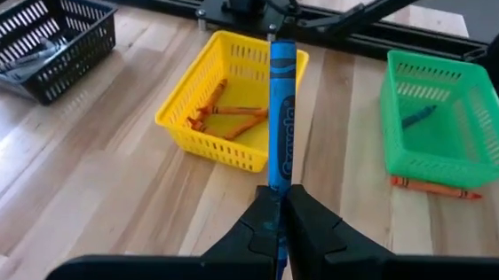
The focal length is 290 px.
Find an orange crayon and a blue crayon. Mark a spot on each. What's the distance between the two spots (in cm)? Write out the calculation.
Orange crayon: at (436, 188), depth: about 29.2 cm
Blue crayon: at (283, 120), depth: about 9.5 cm
Offset in the image plane: about 18.2 cm
Depth offset = 29.2 - 9.5 = 19.7 cm
Straight-line distance = sqrt(offset in the image plane^2 + depth offset^2) = sqrt(18.2^2 + 19.7^2) = 26.8 cm
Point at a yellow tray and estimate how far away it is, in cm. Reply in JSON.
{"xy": [236, 103], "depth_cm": 34.9}
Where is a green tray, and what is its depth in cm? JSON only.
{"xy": [446, 120], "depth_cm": 35.3}
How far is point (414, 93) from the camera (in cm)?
36.2
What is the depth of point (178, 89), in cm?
27.9
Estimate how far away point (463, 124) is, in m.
0.336
